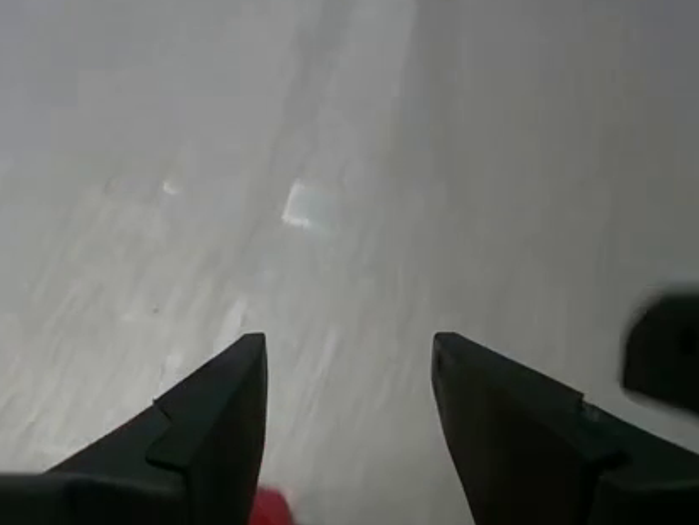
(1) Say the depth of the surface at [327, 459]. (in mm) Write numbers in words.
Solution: two hundred seventy-four millimetres
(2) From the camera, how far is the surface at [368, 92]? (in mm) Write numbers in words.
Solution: three hundred eighty-nine millimetres
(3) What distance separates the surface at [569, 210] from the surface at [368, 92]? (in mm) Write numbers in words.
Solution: one hundred fifty-six millimetres
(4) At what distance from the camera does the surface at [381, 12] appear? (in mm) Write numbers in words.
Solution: four hundred twenty-seven millimetres
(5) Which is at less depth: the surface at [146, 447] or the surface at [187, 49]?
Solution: the surface at [146, 447]
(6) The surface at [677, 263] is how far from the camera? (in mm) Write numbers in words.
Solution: three hundred fifty-five millimetres
